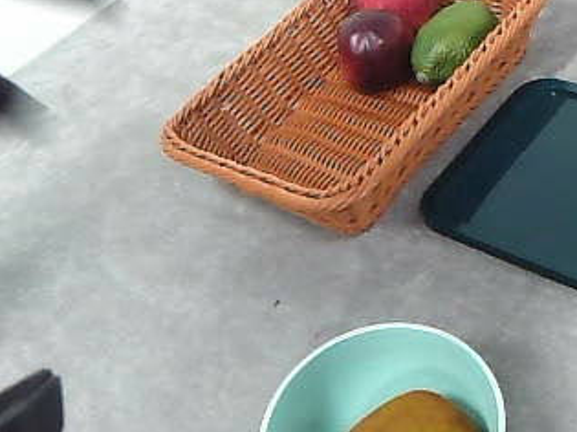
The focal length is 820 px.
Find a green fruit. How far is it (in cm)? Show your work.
Location: (449, 37)
Edges: (414, 72), (483, 4)
Size in pixels = √((483 - 414)² + (72 - 4)²) = 97 px
Actual size ≈ 7.3 cm
Depth = focal length · actual size / size in pixels = 820 · 7.3 / 97 = 61.7 cm
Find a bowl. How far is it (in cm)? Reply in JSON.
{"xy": [372, 363], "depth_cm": 44.5}
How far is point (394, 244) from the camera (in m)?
0.547
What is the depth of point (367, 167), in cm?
51.4
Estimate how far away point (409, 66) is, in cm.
63.0
